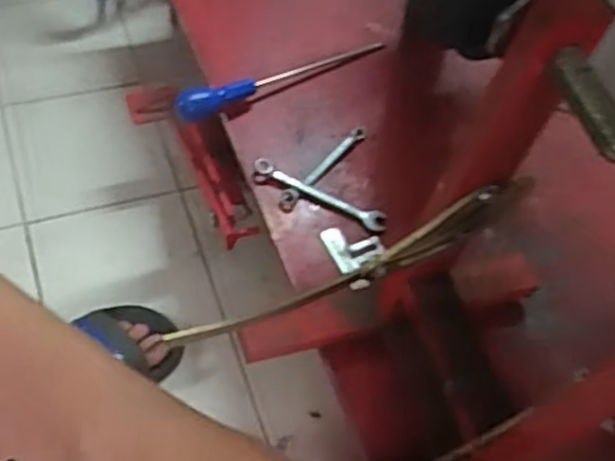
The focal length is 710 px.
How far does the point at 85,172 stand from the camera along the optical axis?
0.92 m

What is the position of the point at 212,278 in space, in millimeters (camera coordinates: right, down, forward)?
(-117, 58, 861)

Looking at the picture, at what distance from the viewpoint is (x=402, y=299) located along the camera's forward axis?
1.871 feet

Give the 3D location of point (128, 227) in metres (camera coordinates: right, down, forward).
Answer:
(-0.230, -0.004, 0.897)

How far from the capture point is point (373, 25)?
86.4 centimetres

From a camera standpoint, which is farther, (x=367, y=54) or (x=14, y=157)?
(x=14, y=157)

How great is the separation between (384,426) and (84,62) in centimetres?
68.4

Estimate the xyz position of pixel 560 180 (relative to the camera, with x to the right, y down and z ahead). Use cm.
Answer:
(26.0, -5.1, 74.3)

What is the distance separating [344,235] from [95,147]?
1.330 feet

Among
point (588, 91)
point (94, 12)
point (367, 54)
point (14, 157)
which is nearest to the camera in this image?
point (588, 91)

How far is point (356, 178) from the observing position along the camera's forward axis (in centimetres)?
75.2

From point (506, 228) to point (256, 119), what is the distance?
28.4cm

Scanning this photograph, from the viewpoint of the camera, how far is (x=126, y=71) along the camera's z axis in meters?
1.00

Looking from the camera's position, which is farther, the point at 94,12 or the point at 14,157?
the point at 94,12

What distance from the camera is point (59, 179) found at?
3.010ft

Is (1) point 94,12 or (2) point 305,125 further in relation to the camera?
(1) point 94,12

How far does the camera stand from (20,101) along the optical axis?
0.98 m

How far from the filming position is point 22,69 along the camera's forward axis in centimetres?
99.0

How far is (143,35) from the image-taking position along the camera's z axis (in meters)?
1.05

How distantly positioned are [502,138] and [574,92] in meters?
0.07

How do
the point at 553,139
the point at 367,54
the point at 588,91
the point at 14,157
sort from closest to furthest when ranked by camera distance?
1. the point at 588,91
2. the point at 553,139
3. the point at 367,54
4. the point at 14,157

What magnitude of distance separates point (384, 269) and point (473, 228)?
0.07 metres

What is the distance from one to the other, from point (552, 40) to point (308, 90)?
0.46 meters
